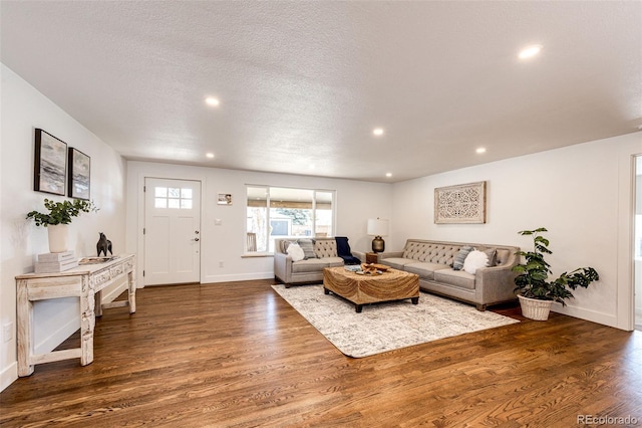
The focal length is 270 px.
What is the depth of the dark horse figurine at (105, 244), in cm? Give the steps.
Edge pixels: (102, 232), (104, 256)
Real span: about 27.8 cm
Span in pixels = sqrt((104 - 102)^2 + (256 - 232)^2) = 24 px
Depth = focal length * real span / span in pixels = 270 * 27.8 / 24 = 312.8 cm
